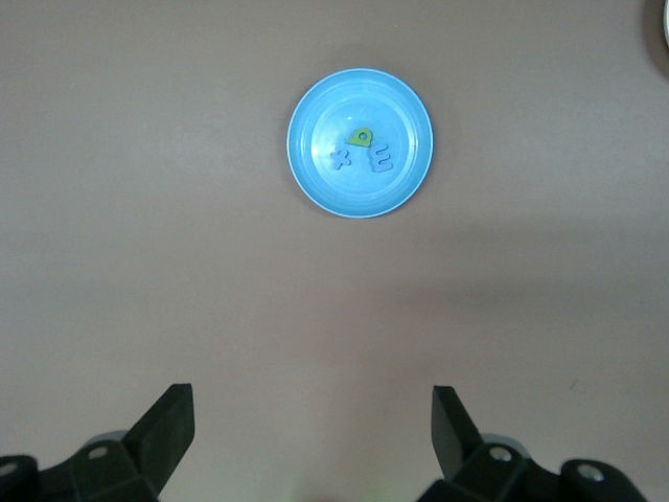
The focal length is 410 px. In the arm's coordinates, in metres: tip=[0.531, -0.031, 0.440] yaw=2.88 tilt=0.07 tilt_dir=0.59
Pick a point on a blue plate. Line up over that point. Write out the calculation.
Blue plate: pixel (315, 178)
Spot straight below the gripper: (344, 255)
Offset right in the image ≈ -0.039 m
Offset up in the image ≈ 0.113 m
Image right, in the arm's axes = (cos(yaw), sin(yaw)) = (cos(2.88), sin(2.88)) = (-0.966, 0.259)
Image up, in the arm's axes = (-sin(yaw), cos(yaw)) = (-0.259, -0.966)
Move = offset right × image right + offset up × image up = -0.039 × (-0.966, 0.259) + 0.113 × (-0.259, -0.966) = (0.008, -0.119) m
Target = tip + move = (0.531, -0.031) + (0.008, -0.119) = (0.539, -0.150) m
Length of the move = √(0.008² + (-0.119)²) = 0.119 m
Lined up to begin with (within 0.02 m)? 0.119 ≥ 0.02, so no
